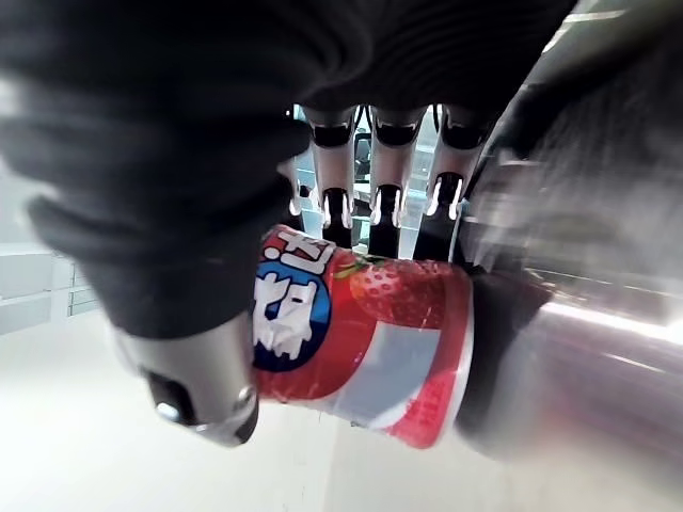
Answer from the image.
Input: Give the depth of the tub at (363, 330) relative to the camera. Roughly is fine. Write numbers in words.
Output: Nine centimetres
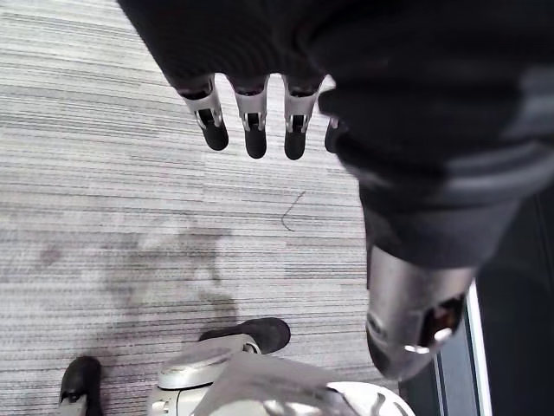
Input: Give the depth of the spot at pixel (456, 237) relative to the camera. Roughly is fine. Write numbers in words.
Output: Six centimetres
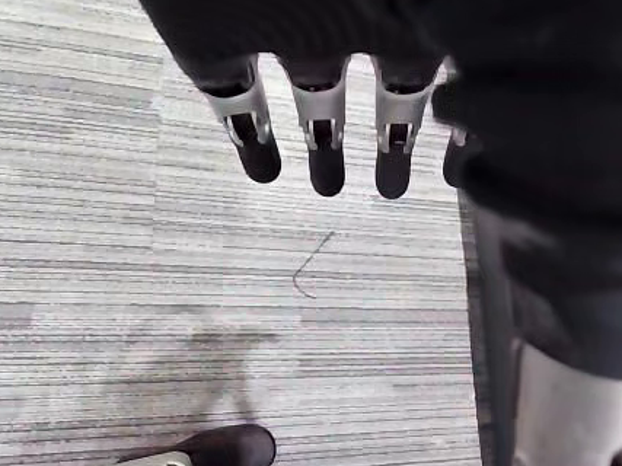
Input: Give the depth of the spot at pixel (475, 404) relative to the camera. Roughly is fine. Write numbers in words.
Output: Fifty-eight centimetres
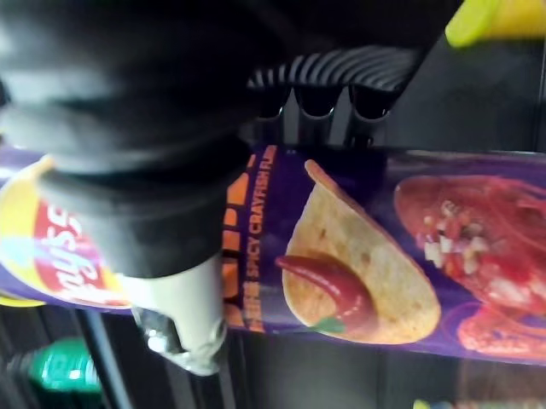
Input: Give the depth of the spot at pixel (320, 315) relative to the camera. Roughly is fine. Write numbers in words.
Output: Eight centimetres
